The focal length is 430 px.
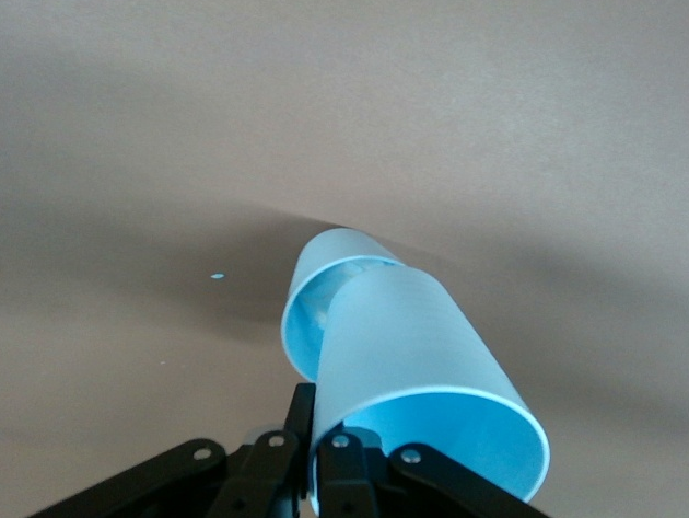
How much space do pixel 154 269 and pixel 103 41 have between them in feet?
0.416

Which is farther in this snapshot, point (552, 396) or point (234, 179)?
point (552, 396)

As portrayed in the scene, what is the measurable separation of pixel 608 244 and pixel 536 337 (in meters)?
0.083

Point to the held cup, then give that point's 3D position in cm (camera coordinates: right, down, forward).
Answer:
(420, 369), at (2.1, 3.0, 11.5)

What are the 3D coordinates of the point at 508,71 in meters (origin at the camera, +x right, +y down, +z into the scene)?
(0.095, -0.109, 0.246)

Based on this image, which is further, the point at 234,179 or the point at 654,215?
the point at 654,215

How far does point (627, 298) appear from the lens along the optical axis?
0.315m

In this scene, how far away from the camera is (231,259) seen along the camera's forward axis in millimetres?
265

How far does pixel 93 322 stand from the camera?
26.9 centimetres

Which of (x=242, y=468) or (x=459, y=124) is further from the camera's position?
(x=459, y=124)

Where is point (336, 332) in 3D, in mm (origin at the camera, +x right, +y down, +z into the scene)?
(-3, 27, 157)

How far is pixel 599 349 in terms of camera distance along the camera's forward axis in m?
0.329

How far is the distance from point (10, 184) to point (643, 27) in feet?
1.222

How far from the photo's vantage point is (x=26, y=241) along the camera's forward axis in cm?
24.6

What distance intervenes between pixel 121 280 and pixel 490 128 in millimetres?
245

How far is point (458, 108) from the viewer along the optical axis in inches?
9.84

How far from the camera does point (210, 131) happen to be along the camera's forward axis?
9.37 inches

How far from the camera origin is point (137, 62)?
222 millimetres
